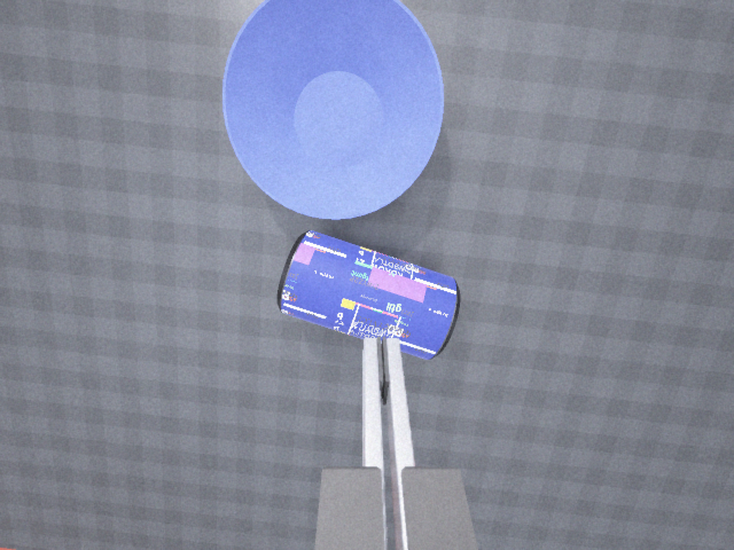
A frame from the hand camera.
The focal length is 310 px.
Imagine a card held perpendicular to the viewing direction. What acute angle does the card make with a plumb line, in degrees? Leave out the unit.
77

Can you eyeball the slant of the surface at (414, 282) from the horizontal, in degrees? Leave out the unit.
50

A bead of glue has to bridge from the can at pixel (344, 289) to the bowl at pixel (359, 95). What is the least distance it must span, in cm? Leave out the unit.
1.2

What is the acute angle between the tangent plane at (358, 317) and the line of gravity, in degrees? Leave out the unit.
74

